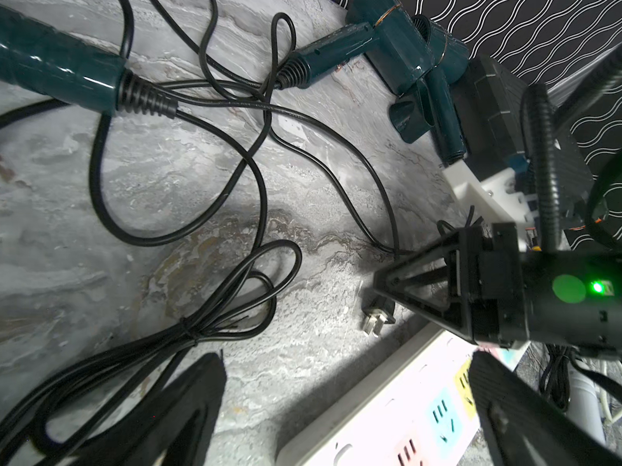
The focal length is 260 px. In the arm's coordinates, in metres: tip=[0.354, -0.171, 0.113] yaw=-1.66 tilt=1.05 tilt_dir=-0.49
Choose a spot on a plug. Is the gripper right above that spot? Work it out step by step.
Plug: pixel (378, 311)
Going straight down, the gripper lands at: (261, 363)
Offset right in the image ≈ 0.092 m
Offset up in the image ≈ 0.036 m
Image right, in the arm's axes = (cos(yaw), sin(yaw)) = (cos(-1.66), sin(-1.66)) = (-0.089, -0.996)
Image up, in the arm's axes = (-sin(yaw), cos(yaw)) = (0.996, -0.089)
Move = offset right × image right + offset up × image up = 0.092 × (-0.089, -0.996) + 0.036 × (0.996, -0.089) = (0.028, -0.095) m
Target = tip + move = (0.354, -0.171) + (0.028, -0.095) = (0.382, -0.266) m
Distance to move = √(0.028² + (-0.095)²) = 0.099 m
Lined up (within 0.02 m)? 0.099 ≥ 0.02, so no
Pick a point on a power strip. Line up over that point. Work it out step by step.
Power strip: pixel (404, 419)
Going straight down, the gripper lands at: (261, 363)
Offset right in the image ≈ 0.094 m
Offset up in the image ≈ -0.033 m
Image right, in the arm's axes = (cos(yaw), sin(yaw)) = (cos(-1.66), sin(-1.66)) = (-0.089, -0.996)
Image up, in the arm's axes = (-sin(yaw), cos(yaw)) = (0.996, -0.089)
Move = offset right × image right + offset up × image up = 0.094 × (-0.089, -0.996) + (-0.033) × (0.996, -0.089) = (-0.041, -0.091) m
Target = tip + move = (0.354, -0.171) + (-0.041, -0.091) = (0.313, -0.262) m
Distance to move = √((-0.041)² + (-0.091)²) = 0.100 m
Already lined up (within 0.02 m)? 0.100 ≥ 0.02, so no
